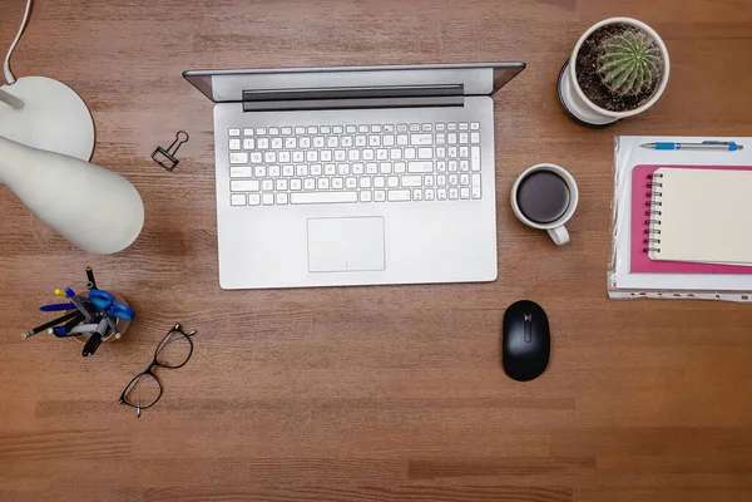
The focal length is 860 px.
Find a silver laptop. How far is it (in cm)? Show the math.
Position in the image: (356, 173)
Edge pixels: (218, 178), (491, 171)
Size in pixels = √((491 − 218)² + (178 − 171)²) = 273 px
Actual size ≈ 36.8 cm
Distance from the camera = focal length × actual size / size in pixels = 860 × 36.8 / 273 = 115.9 cm
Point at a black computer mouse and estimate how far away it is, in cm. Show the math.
Position in the image: (525, 340)
Edge pixels: (524, 380), (527, 300)
Size in pixels = √((527 − 524)² + (380 − 300)²) = 80 px
Actual size ≈ 10.8 cm
Distance from the camera = focal length × actual size / size in pixels = 860 × 10.8 / 80 = 116.1 cm
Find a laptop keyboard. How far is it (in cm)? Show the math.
Position in the image: (354, 165)
Edge pixels: (231, 167), (479, 160)
Size in pixels = √((479 − 231)² + (167 − 160)²) = 248 px
Actual size ≈ 33.4 cm
Distance from the camera = focal length × actual size / size in pixels = 860 × 33.4 / 248 = 115.8 cm
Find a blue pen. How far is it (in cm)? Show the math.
Position in the image: (696, 146)
Edge pixels: (641, 144), (743, 146)
Size in pixels = √((743 − 641)² + (146 − 144)²) = 102 px
Actual size ≈ 13.9 cm
Distance from the camera = focal length × actual size / size in pixels = 860 × 13.9 / 102 = 117.2 cm
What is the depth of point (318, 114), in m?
1.154
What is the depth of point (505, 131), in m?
1.174
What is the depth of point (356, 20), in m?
1.175
